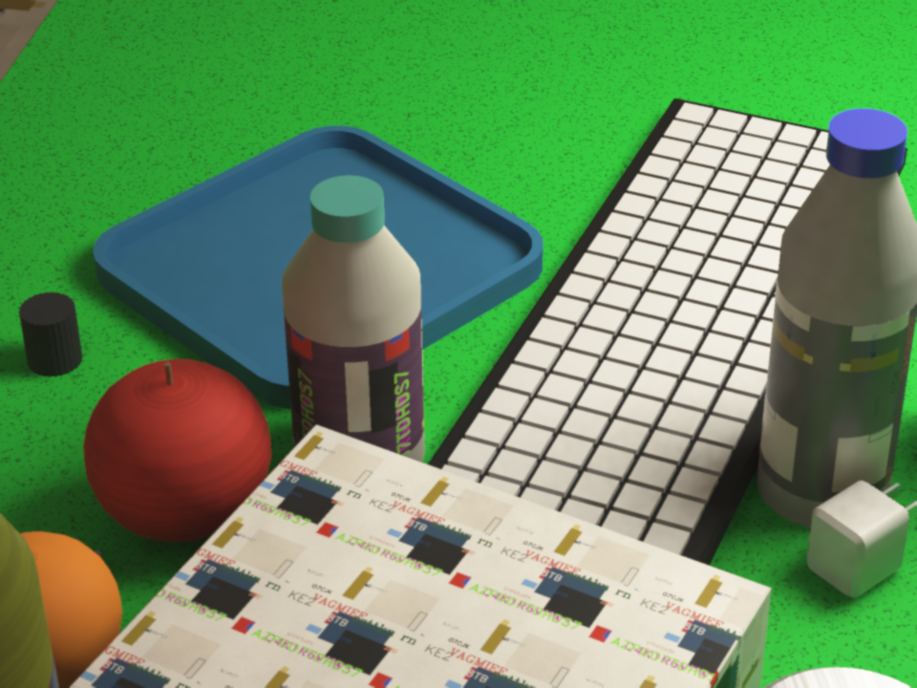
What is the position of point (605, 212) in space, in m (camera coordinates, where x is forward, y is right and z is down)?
(1.077, 0.074, -0.066)

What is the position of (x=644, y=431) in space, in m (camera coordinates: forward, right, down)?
(0.937, 0.082, 0.038)

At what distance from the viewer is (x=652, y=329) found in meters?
0.995

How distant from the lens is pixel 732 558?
35.32 inches

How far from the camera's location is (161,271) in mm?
1059

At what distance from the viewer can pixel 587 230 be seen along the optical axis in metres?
1.065

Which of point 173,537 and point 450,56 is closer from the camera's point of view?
point 173,537

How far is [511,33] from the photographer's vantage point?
4.100 feet

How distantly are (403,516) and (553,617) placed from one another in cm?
8.0

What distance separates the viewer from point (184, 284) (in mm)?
1051

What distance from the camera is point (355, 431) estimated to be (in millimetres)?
909

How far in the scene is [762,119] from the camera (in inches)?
44.87

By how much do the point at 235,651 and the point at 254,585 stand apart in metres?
0.035

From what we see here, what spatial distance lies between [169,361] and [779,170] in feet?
1.199

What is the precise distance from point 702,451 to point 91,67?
481mm

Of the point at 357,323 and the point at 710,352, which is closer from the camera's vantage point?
the point at 357,323

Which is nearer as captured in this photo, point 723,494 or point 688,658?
point 688,658
